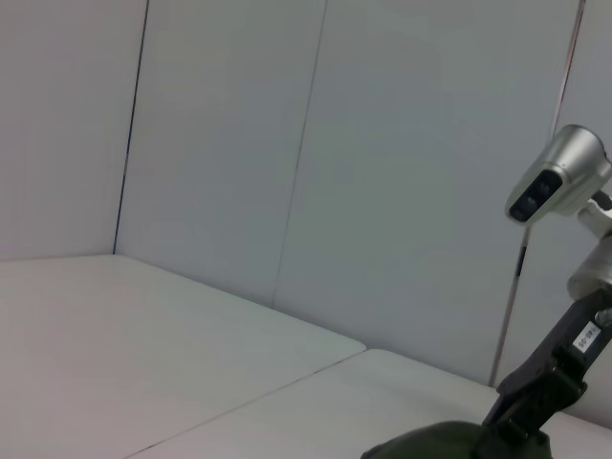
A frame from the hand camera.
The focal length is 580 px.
The camera sees the point at (141, 144) at a depth of 1094 mm.
The point at (202, 66) lies at roughly 1013 mm from the camera.
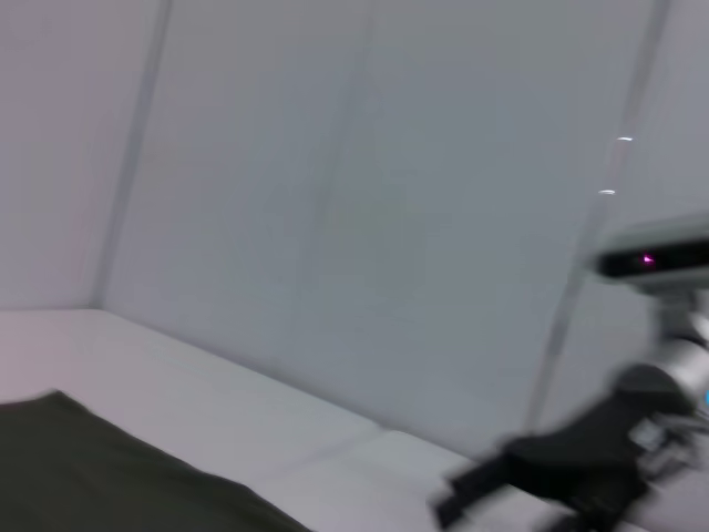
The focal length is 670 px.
The camera sees the point at (74, 225) at a depth of 1068 mm.
The point at (566, 220) lies at roughly 796 mm from the camera.
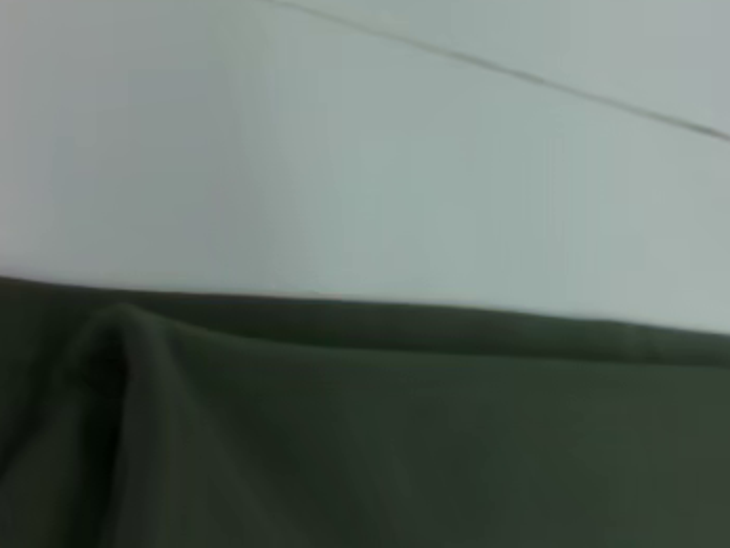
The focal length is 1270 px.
The camera sees the point at (426, 274) at a depth of 388 mm.
The point at (594, 91) lies at roughly 493 mm from the camera.
